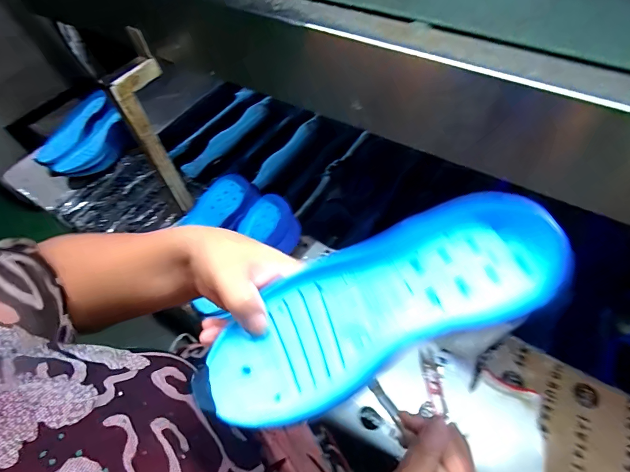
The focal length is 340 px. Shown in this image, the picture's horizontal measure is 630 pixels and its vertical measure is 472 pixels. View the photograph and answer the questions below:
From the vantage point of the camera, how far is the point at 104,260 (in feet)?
1.053

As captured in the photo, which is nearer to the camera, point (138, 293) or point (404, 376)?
point (138, 293)

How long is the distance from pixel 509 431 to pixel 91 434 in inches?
20.32

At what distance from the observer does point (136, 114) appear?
49.9cm

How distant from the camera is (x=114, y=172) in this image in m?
0.821

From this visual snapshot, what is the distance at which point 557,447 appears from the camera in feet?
1.553

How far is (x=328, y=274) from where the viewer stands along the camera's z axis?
239 millimetres

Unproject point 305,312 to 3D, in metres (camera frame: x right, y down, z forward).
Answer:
(-0.007, 0.054, 0.239)

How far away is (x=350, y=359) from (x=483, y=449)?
397mm

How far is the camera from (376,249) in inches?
8.77

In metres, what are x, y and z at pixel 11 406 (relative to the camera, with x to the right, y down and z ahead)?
(-0.156, 0.087, 0.175)

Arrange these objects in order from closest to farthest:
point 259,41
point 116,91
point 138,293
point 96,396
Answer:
1. point 96,396
2. point 138,293
3. point 116,91
4. point 259,41

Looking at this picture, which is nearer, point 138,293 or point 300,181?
point 138,293

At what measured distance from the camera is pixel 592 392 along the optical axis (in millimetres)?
509

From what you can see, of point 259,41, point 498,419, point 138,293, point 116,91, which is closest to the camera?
point 138,293

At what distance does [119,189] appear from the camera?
0.793 meters

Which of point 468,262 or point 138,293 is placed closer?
point 468,262

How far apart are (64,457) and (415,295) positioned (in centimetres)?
21.4

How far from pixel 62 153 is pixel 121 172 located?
15.5 cm

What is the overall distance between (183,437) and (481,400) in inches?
17.51

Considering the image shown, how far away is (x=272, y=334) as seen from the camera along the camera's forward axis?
23.3 centimetres

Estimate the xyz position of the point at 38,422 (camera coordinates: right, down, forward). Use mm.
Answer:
(-146, 99, 181)

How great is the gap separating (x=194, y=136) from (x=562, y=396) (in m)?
1.002
